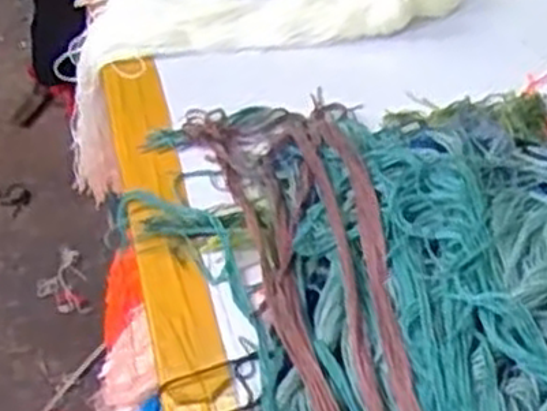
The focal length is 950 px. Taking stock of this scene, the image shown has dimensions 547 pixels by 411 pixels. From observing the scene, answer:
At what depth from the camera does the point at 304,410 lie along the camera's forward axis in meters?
0.499

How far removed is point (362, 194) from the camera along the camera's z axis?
558mm

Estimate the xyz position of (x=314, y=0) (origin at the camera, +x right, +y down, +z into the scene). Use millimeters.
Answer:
(35, -175, 805)

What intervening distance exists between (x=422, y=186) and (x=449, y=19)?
34.4cm

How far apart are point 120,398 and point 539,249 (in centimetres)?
46.5

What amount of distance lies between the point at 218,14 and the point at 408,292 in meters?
0.395

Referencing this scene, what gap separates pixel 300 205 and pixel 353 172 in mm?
60

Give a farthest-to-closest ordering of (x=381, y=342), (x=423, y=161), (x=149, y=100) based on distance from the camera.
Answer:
(x=149, y=100)
(x=423, y=161)
(x=381, y=342)

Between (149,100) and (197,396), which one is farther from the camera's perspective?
(149,100)

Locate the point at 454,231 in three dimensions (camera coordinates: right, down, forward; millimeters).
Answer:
(96, 14, 507)

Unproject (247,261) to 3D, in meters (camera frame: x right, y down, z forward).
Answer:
(-0.016, 0.035, 0.600)

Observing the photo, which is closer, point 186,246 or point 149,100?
point 186,246

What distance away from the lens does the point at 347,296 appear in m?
0.531

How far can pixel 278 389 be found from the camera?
515mm

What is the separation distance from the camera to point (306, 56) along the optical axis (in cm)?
81.5

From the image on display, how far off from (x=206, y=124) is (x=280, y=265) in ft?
0.549

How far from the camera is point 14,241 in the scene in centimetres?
151.3

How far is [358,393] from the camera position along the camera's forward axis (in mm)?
492

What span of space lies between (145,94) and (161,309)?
26.9 centimetres

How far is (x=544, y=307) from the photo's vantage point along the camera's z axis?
0.456 meters

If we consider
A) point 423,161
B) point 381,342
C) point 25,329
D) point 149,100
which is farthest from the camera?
point 25,329

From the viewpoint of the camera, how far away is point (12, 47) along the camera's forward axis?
6.384ft

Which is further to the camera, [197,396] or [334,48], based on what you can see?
[334,48]
